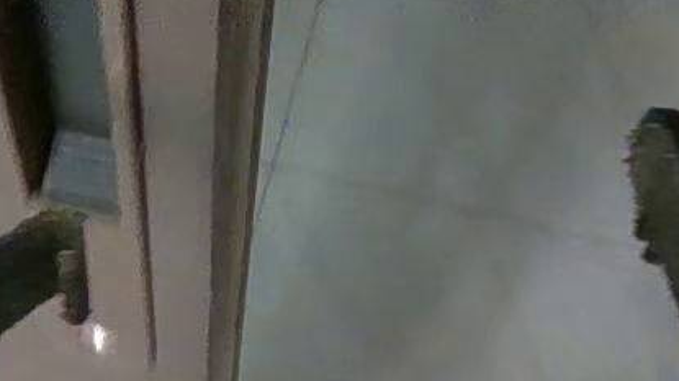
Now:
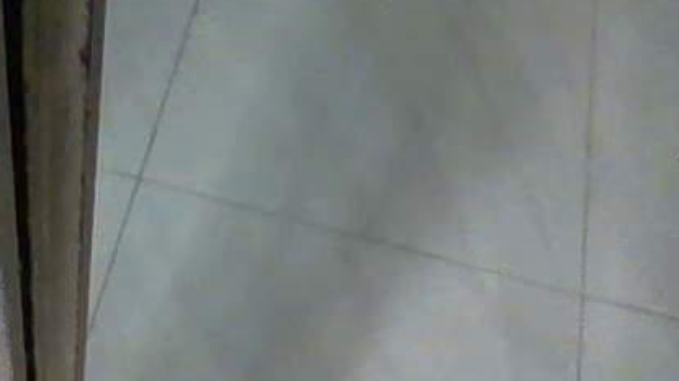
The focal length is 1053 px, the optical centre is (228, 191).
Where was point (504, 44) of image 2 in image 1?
[648, 13]
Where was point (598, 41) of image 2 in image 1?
out of view
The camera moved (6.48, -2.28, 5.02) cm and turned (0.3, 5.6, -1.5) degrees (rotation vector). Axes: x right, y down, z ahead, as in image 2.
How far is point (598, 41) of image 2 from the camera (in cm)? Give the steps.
Same point in image 1: out of view, so can't triangulate
Depth ≈ 153.0 cm
